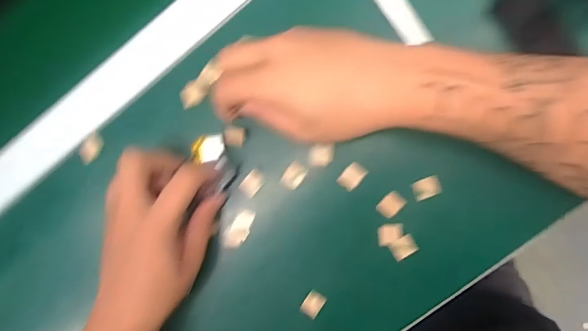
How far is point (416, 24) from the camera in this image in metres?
0.33

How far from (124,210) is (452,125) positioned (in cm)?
24.4

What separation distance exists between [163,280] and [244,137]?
5.07 inches

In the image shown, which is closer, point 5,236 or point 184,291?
point 184,291

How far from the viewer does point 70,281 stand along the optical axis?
2.112 ft

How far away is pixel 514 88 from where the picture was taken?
0.25m

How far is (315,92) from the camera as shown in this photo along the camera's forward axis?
0.850ft

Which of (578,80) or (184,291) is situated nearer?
(578,80)

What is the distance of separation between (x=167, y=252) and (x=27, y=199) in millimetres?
219

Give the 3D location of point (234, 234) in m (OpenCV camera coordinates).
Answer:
(-0.052, 0.060, 0.357)

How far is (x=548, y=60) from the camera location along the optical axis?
0.857 ft

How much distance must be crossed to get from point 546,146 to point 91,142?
360 mm

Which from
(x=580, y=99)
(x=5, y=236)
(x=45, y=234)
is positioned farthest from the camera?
(x=45, y=234)

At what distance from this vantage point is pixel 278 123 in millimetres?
288

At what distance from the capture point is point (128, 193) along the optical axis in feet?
1.01

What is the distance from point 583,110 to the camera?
0.814 ft

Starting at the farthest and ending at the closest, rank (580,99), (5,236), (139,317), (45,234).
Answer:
(45,234) > (5,236) > (139,317) > (580,99)

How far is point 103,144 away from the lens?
0.36 m

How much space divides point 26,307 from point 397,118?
620mm

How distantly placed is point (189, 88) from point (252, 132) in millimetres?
69

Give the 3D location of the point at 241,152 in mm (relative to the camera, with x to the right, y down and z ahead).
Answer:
(-45, -11, 349)

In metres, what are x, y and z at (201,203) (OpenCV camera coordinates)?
(-0.075, 0.031, 0.331)

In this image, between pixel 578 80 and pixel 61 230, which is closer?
pixel 578 80
